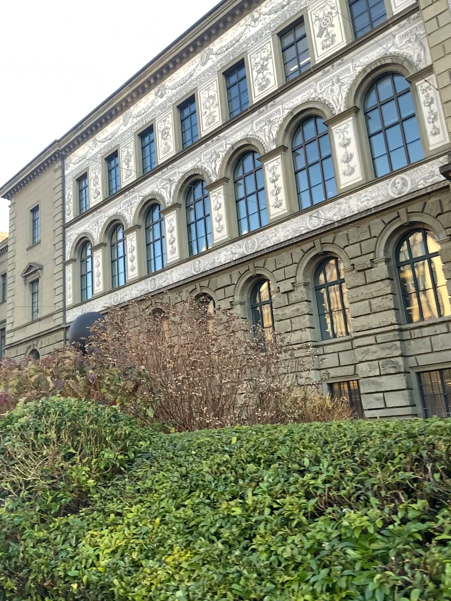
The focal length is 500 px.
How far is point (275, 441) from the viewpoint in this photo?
12.7 feet

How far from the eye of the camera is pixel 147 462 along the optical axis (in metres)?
4.24

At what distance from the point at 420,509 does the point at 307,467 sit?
90cm

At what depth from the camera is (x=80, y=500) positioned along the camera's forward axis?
4.00m

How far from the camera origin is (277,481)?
318 cm

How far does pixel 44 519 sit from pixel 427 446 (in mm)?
2863

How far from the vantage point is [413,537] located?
2.28 metres

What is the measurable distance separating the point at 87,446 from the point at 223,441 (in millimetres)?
1304

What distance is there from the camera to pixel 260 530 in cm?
272

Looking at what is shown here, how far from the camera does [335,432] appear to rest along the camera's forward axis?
3744 millimetres

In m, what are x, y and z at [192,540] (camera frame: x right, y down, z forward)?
(-0.19, 1.46, 2.97)

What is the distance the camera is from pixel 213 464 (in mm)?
3744

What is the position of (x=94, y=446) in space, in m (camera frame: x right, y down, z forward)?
(-1.20, 1.40, 4.59)

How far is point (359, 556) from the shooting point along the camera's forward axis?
89.6 inches

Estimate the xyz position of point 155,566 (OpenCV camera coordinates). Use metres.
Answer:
(-0.40, 1.57, 2.88)
